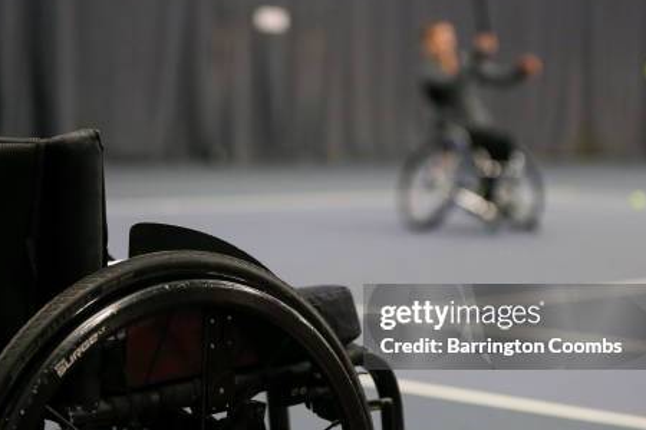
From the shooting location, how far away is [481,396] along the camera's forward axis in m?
6.97

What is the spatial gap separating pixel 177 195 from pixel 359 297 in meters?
9.12

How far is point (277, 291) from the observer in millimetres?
3569

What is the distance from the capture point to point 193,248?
371 centimetres

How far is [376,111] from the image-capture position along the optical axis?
1173 inches

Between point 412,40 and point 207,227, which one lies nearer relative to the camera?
point 207,227

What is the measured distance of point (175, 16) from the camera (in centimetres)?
2712

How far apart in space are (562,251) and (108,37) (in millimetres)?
13402

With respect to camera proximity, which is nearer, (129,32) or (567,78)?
(129,32)

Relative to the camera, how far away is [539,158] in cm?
3220

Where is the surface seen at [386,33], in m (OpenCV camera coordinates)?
(0.68, -1.94, 29.51)

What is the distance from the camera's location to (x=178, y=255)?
345 cm

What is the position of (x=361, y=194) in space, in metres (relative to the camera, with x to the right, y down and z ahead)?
(0.29, -0.16, 21.21)

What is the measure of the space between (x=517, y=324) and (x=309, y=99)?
2023 centimetres

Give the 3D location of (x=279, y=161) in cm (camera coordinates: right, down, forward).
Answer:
(-46, -56, 2875)

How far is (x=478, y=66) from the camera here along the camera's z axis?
50.9ft

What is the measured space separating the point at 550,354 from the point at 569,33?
23960 millimetres

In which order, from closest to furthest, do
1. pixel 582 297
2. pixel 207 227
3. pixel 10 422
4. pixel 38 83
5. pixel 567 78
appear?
1. pixel 10 422
2. pixel 582 297
3. pixel 207 227
4. pixel 38 83
5. pixel 567 78

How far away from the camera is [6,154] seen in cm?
351

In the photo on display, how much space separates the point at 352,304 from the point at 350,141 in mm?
25538

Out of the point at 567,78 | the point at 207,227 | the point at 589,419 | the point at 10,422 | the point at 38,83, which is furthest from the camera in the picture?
the point at 567,78

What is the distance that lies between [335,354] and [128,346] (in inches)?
11.0
